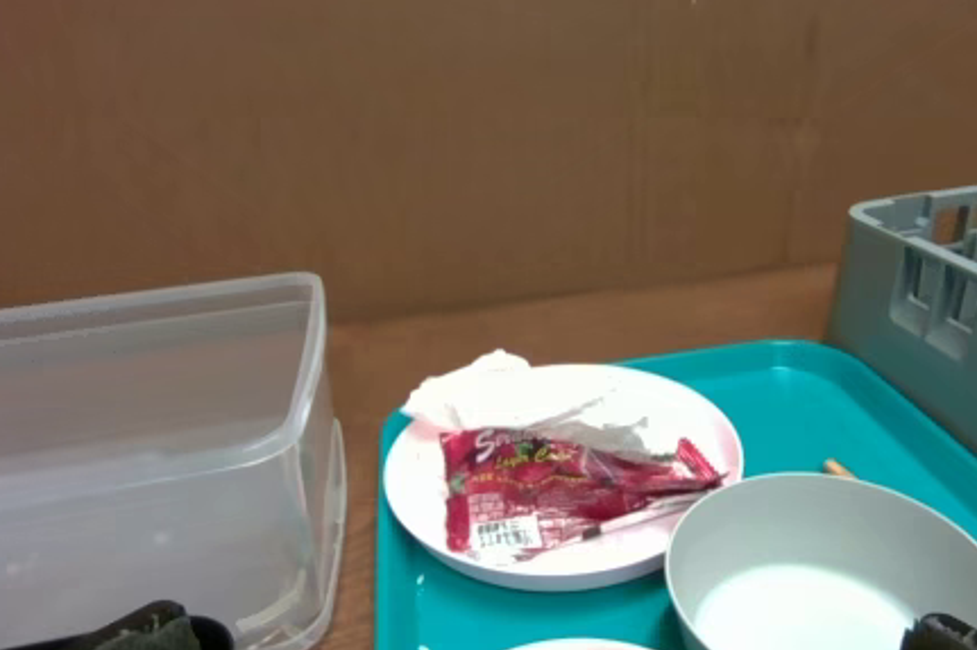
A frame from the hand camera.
Question: Does the part of the teal tray at <814, 411> lie within pixel columns 0 to width / 2?
[1] yes [2] no
Answer: [2] no

Question: Suppose the image is cut down the middle and the two halves trade places. Would the part of the round pale plate at <674, 415> then sit in the right-hand half?
[1] no [2] yes
Answer: [1] no

